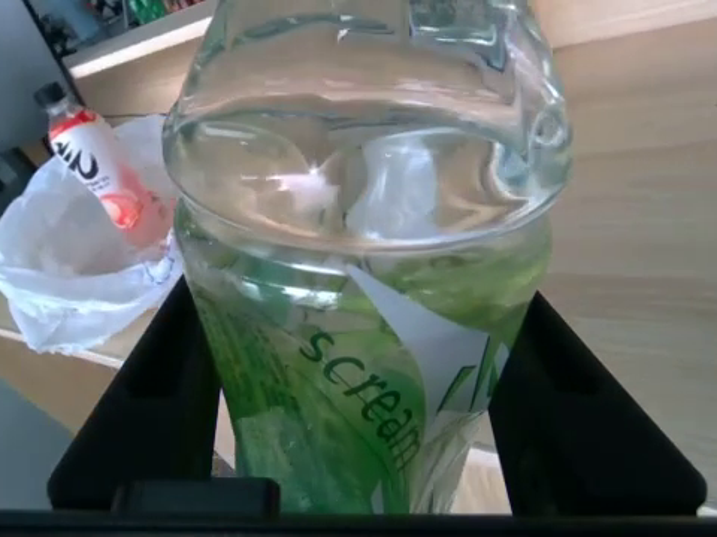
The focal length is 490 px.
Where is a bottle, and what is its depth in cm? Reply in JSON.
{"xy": [85, 146], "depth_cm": 53.0}
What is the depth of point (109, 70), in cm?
95.0
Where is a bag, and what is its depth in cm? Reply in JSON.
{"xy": [79, 284], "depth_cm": 53.4}
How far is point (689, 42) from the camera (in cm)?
46.6
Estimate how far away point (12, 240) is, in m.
0.561
